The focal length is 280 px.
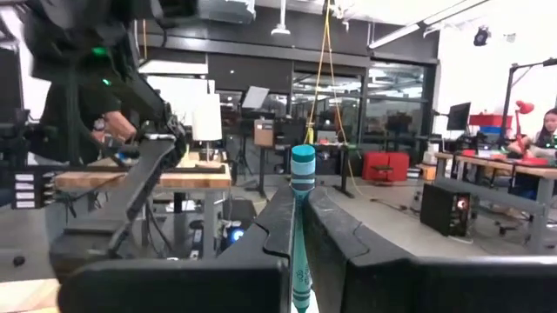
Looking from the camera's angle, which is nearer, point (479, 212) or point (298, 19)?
point (479, 212)

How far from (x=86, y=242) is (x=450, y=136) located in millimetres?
4105

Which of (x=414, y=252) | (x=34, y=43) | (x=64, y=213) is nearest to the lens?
(x=34, y=43)

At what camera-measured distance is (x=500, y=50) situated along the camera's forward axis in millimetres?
4390

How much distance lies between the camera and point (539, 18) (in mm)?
4020

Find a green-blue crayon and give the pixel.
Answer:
[302,251]

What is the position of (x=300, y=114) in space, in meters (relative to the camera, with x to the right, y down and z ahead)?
(0.424, -0.718, 5.083)

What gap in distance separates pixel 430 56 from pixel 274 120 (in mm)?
3348

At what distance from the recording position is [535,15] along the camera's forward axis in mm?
4048

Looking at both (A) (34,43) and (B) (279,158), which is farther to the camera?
(B) (279,158)

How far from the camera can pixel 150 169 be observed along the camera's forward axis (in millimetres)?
485

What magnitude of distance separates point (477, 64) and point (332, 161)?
286.9 centimetres

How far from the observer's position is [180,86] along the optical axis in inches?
189.35

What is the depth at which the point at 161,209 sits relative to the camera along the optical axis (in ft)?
9.33

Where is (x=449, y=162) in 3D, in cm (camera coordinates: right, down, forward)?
(212.1, 9.7, 345.0)

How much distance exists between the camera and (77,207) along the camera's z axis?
133.6 cm

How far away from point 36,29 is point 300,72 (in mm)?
5006

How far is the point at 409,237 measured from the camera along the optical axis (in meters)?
2.85
